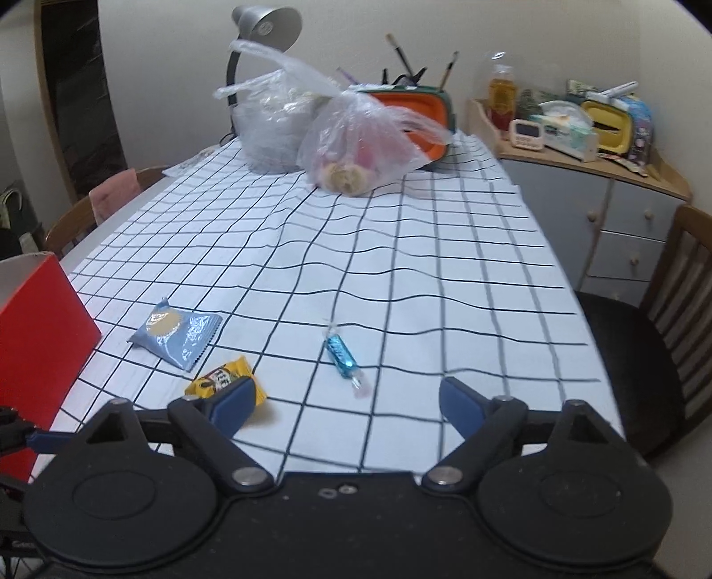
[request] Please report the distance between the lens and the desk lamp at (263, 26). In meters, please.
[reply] About 0.494m.
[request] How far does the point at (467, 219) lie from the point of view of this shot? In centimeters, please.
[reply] Roughly 40.1cm from the viewpoint.
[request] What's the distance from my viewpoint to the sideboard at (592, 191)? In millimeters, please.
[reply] Depth: 560mm.
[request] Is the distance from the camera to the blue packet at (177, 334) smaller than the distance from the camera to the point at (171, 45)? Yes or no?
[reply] Yes.
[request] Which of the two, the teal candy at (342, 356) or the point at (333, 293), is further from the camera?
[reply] The point at (333, 293) sits farther back.
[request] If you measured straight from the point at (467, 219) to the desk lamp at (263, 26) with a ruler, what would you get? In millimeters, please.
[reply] My estimate is 582mm.
